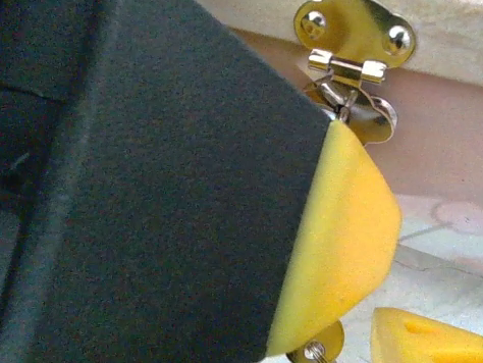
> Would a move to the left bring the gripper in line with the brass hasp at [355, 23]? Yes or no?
no
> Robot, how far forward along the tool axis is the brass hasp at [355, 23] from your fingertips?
about 1.3 cm
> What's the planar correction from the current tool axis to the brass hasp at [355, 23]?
1.1 cm right, 6.5 cm up
